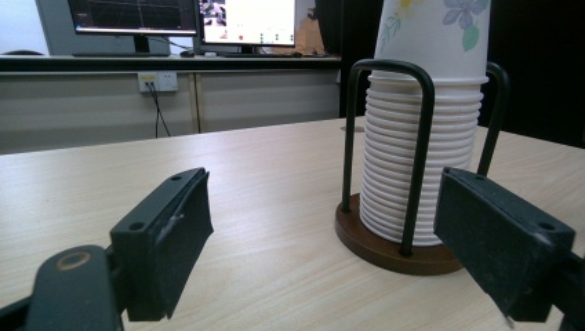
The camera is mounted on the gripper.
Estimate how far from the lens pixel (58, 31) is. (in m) About 2.291 metres.
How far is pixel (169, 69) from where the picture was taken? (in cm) About 138.9 centimetres.
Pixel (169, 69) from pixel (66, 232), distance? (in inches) About 52.0 inches.
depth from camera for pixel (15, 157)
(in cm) About 37.4 centimetres.
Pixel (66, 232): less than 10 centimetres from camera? No.
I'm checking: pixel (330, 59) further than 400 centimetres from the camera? No.
